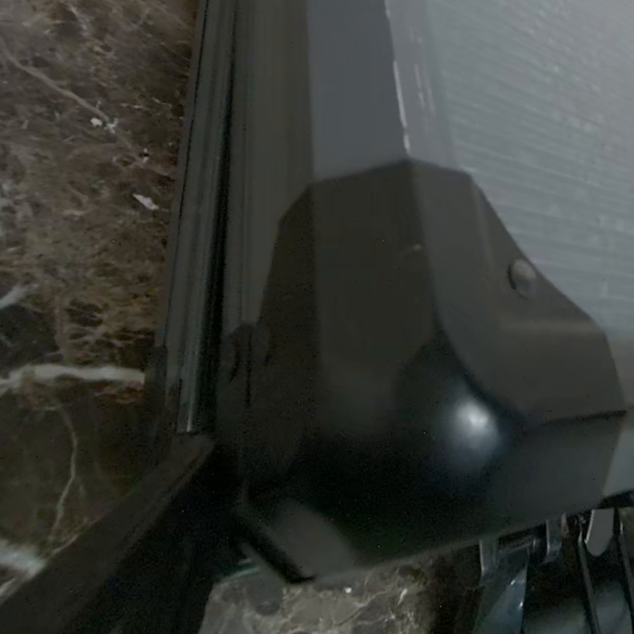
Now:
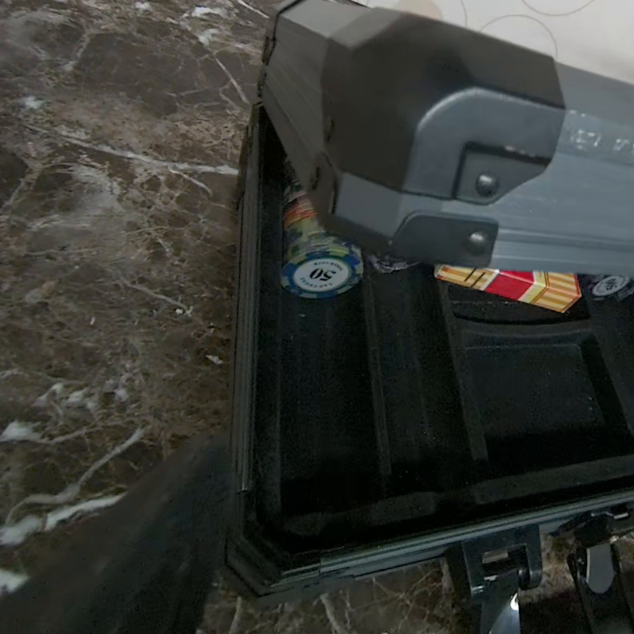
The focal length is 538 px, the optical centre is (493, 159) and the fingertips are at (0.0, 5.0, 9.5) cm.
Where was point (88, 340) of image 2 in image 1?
out of view
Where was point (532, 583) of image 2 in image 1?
[545, 556]
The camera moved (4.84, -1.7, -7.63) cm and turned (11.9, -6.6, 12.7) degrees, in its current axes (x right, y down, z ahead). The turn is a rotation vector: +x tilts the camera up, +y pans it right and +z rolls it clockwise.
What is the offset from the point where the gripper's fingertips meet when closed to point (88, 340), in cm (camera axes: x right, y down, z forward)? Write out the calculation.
In image 1: out of view, so can't triangulate
Depth ≈ 23.1 cm
Right of the camera ≈ -17.4 cm
Down from the camera ≈ 7.3 cm
From the fingertips = (right, down, depth) − fingertips = (-17.4, 7.3, 23.1) − (0.0, 5.0, 9.5) = (-17.4, 2.3, 13.6) cm
Between the fingers? no
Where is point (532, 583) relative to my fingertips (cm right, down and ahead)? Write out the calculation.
In image 1: (545, 556)
Lens distortion: small
Corrected for the turn = (545, 556) rotated by (-11.9, 6.6, -12.7) degrees = (749, 744)
Parallax in x = 749 − 532 = 217 px
Pixels from centre = 749 − 493 = 256 px
Depth = (focal length × move right − pixels from centre × move ahead) ÷ parallax = (538 × 4.84 − 256 × (-7.63)) ÷ 217 = (2603.92 − (-1953.28)) ÷ 217 = 4557.2 ÷ 217 = 21.0 cm
Right of the camera ≈ 1.5 cm
Down from the camera ≈ 15.5 cm
From the fingertips = (right, down, depth) − fingertips = (1.5, 15.5, 21.0) − (0.0, 5.0, 9.5) = (1.5, 10.5, 11.5) cm
Between the fingers? no
